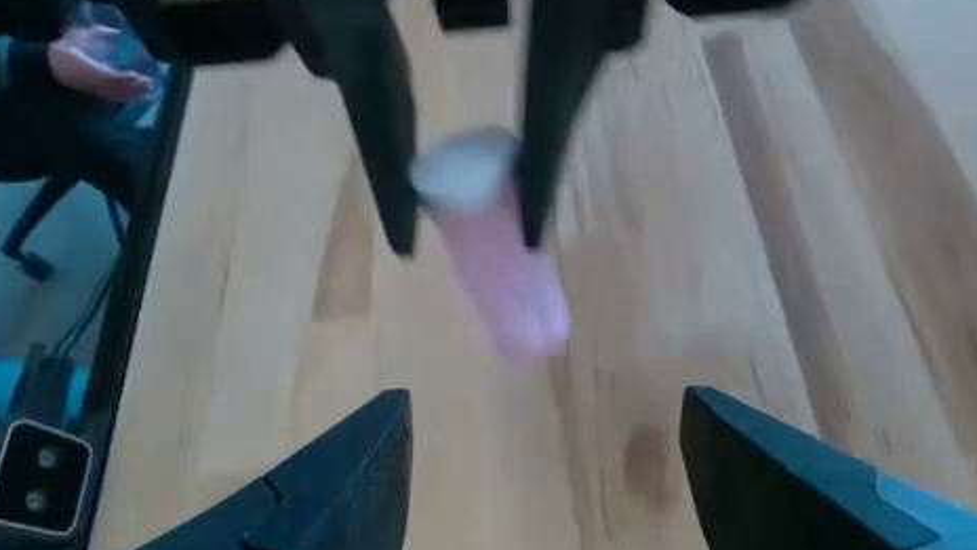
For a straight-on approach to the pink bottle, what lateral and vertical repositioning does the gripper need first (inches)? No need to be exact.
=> About 1 in left and 1 in up.
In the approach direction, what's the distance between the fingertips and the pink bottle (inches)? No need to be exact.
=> Looks like 2 in.
